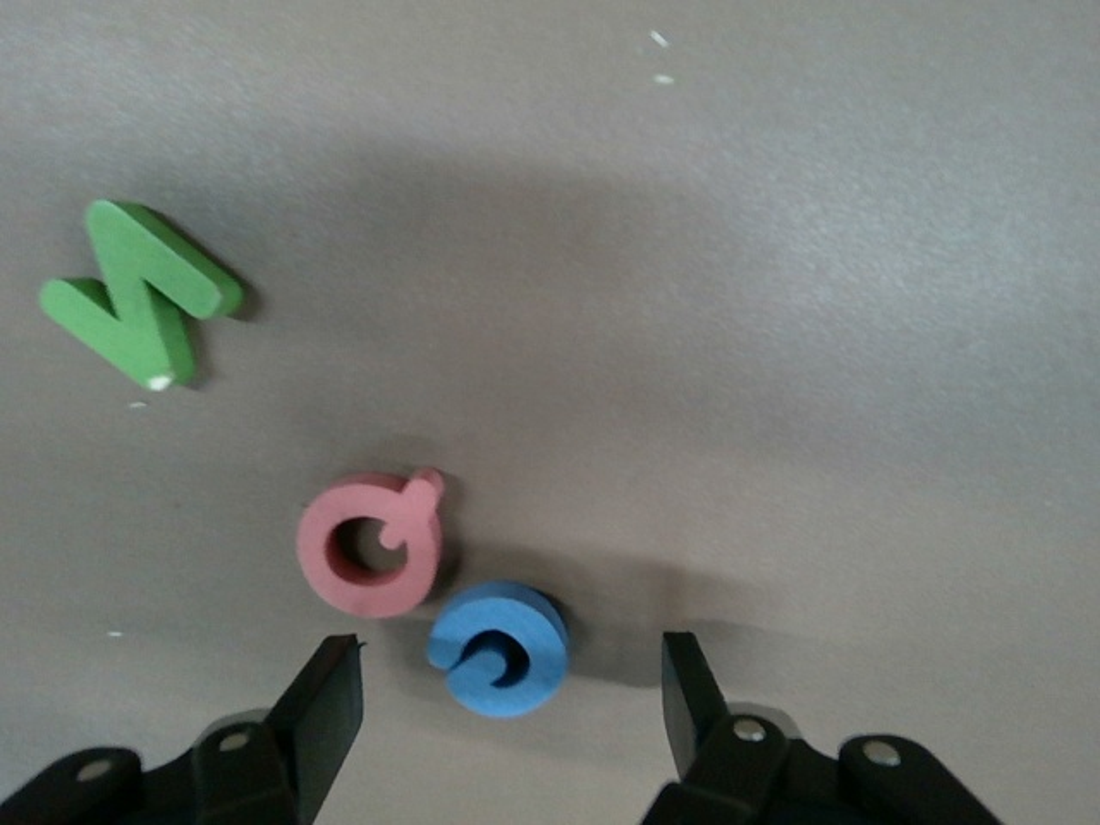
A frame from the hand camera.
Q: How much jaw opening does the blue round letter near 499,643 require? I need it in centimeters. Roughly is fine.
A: 3 centimeters, roughly.
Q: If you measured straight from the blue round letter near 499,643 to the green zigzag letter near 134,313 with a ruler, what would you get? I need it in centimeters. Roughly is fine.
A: Approximately 11 centimeters.
